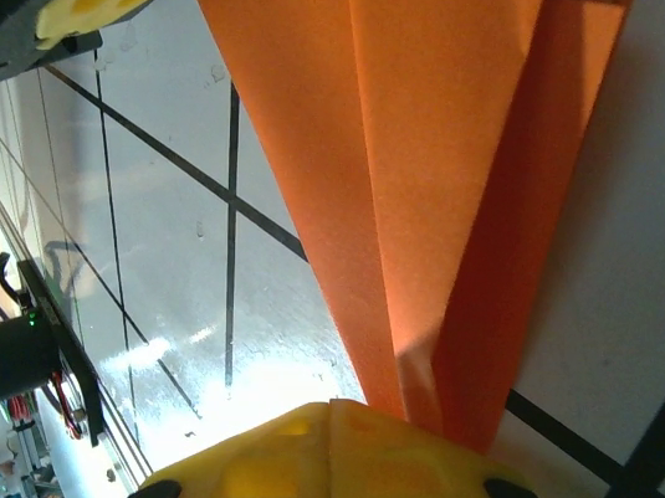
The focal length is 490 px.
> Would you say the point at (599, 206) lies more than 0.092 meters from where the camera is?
no
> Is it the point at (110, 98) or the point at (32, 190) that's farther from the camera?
point at (32, 190)
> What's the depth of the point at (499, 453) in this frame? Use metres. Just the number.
0.080
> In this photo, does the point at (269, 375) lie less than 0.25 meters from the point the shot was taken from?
yes
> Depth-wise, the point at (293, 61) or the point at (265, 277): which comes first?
point at (293, 61)
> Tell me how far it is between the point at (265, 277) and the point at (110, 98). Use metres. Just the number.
0.107
